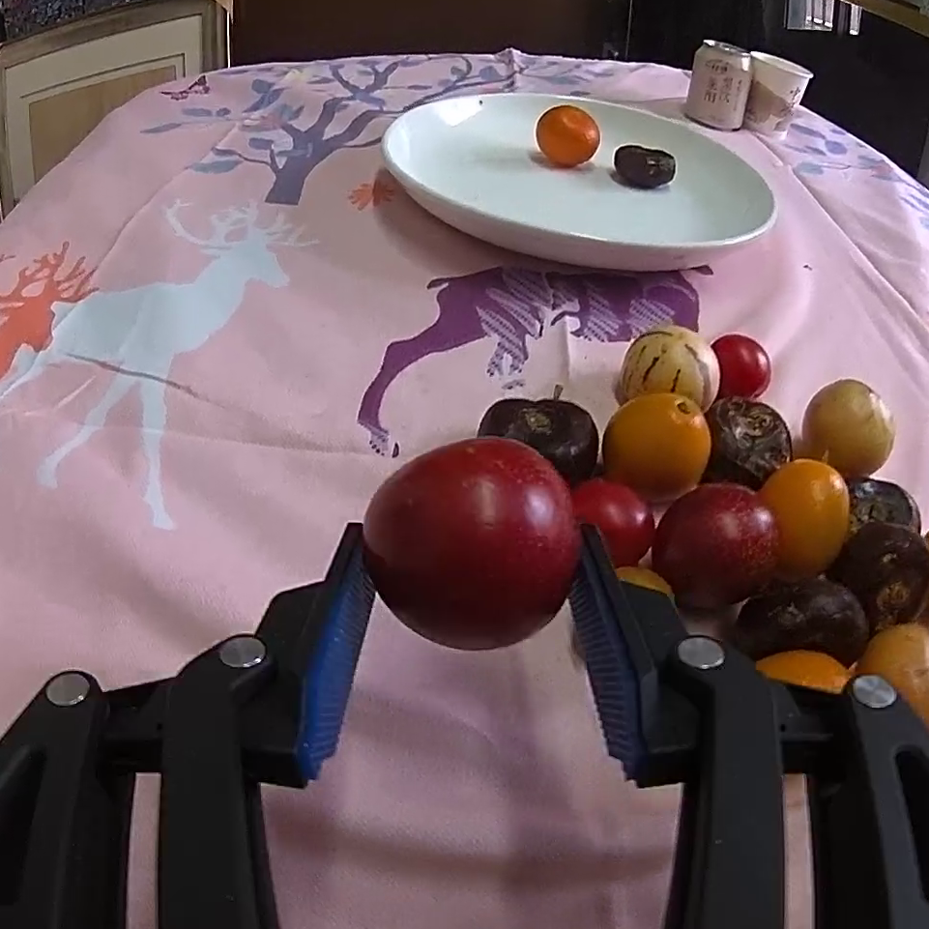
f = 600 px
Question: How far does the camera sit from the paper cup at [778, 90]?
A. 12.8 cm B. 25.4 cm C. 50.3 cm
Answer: C.

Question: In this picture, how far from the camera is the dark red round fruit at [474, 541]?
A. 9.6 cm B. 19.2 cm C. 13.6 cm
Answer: A.

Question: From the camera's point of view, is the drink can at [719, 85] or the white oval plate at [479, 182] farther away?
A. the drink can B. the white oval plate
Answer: A.

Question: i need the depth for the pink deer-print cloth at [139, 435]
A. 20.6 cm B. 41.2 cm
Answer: A.

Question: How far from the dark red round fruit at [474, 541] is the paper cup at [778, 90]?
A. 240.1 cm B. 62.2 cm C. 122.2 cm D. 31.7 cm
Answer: B.

